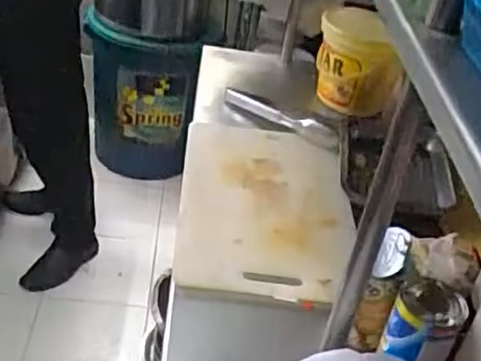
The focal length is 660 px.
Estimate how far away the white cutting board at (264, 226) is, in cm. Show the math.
Edge pixels: (179, 205), (355, 230)
Physical size: about 26.2 cm
Size in pixels = sqrt((355 - 179)^2 + (230 - 205)^2) = 178 px
Distance from the camera = focal length * physical size / size in pixels = 660 * 26.2 / 178 = 97.1 cm
